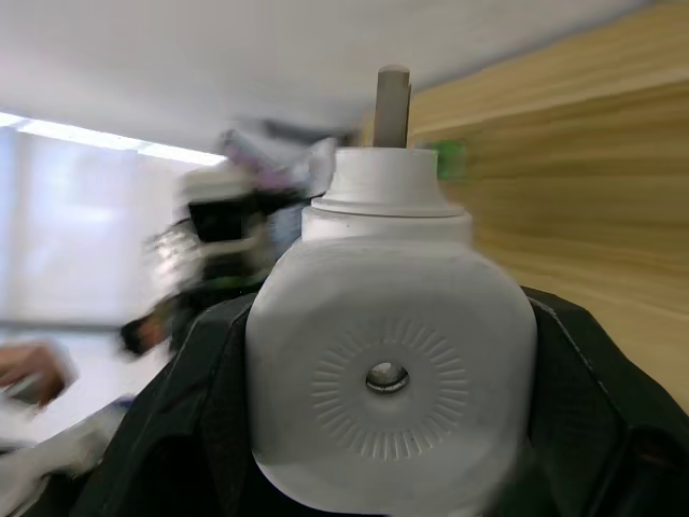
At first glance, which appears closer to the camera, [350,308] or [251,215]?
[350,308]

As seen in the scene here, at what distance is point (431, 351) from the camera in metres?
0.077

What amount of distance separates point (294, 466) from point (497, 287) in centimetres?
5.2

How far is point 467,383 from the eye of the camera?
0.078m

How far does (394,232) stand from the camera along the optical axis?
0.079m

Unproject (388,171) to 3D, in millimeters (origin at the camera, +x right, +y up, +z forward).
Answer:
(8, 16, 80)

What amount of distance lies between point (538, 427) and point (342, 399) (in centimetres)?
3.8

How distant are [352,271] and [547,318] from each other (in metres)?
0.038

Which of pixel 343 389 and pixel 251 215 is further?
pixel 251 215

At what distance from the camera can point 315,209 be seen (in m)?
0.086

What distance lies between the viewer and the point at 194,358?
70mm

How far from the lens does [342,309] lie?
74 mm

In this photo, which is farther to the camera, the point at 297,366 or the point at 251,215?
the point at 251,215

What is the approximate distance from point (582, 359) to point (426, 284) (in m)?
0.027

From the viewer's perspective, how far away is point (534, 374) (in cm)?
8.2

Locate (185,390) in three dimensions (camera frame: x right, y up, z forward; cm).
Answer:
(-2.4, -2.0, 6.3)

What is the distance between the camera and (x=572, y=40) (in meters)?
0.364

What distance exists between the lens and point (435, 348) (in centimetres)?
7.7

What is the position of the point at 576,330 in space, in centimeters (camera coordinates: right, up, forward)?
(4.0, -1.3, 7.3)

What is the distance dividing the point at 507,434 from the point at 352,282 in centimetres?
4.2

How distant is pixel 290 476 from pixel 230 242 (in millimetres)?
201
